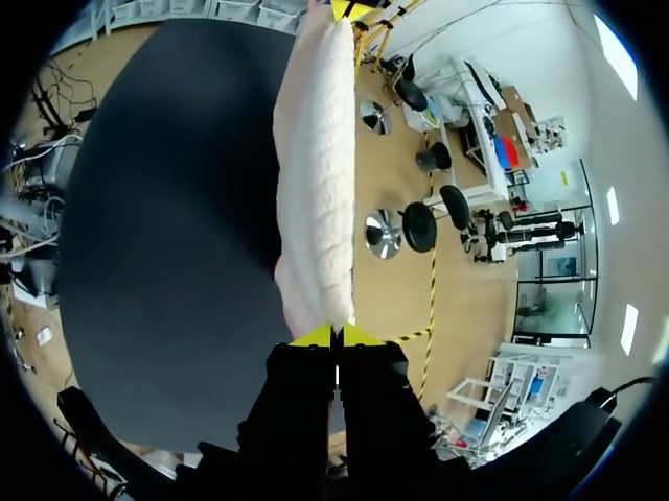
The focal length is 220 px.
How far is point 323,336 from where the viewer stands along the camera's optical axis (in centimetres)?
9.7

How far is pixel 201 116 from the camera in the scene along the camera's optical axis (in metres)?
0.334

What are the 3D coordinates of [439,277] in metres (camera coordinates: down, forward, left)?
(0.287, 1.930, -0.950)

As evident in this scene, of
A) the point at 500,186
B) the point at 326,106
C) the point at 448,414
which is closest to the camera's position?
the point at 326,106

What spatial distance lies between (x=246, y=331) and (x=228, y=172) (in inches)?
11.94

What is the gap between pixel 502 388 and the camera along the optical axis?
1769 mm

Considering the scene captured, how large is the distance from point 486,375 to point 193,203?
4.260 meters

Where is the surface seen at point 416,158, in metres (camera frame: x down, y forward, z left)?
(-0.867, 1.937, -0.751)

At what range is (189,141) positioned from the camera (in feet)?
1.064

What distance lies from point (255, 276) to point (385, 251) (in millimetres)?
1282

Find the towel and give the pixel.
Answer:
(314, 168)

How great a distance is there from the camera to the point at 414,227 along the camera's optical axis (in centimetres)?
125.9

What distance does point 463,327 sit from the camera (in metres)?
2.152

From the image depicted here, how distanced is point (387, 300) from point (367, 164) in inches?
40.43

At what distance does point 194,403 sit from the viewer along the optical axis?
11.10 inches

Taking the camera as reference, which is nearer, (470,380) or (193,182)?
(193,182)

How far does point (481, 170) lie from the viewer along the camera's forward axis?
9.639 ft

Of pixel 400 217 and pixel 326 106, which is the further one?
pixel 400 217
